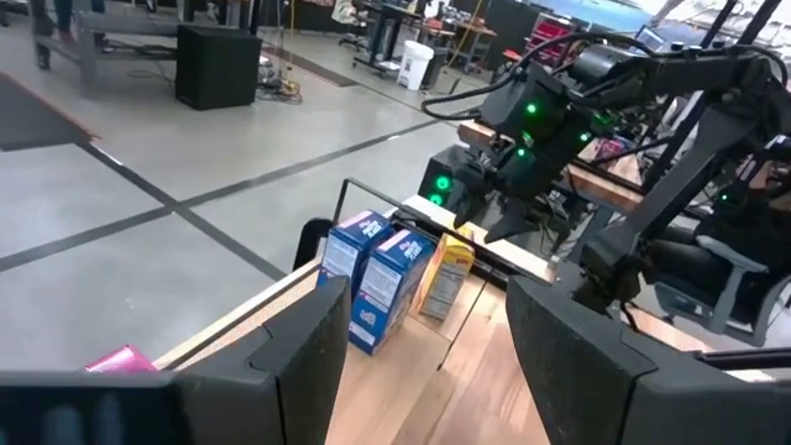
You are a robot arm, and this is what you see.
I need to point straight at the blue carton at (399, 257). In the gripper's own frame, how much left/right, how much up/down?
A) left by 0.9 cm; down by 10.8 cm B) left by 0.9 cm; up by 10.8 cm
A
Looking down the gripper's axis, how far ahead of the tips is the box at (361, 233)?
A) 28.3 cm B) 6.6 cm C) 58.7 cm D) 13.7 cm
A
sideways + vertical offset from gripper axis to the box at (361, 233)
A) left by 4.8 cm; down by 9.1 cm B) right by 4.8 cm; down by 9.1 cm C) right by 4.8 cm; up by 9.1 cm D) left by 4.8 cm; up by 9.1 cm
A
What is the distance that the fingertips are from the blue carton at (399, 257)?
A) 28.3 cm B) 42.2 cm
A
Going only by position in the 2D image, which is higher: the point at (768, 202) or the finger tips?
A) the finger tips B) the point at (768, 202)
B
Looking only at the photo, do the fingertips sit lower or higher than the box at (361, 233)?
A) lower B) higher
A
